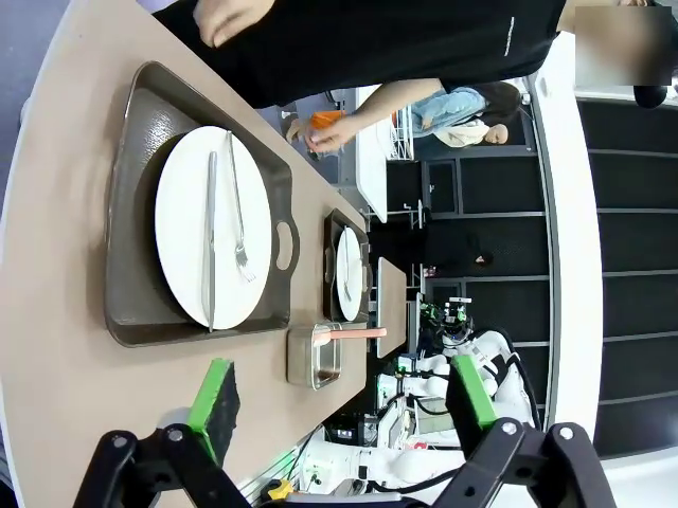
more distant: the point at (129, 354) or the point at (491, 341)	the point at (491, 341)
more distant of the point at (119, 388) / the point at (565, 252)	the point at (565, 252)
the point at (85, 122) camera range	11 inches
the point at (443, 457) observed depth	39 inches
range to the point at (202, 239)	18 inches
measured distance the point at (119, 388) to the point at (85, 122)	10 inches
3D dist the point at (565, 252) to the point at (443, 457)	142 inches
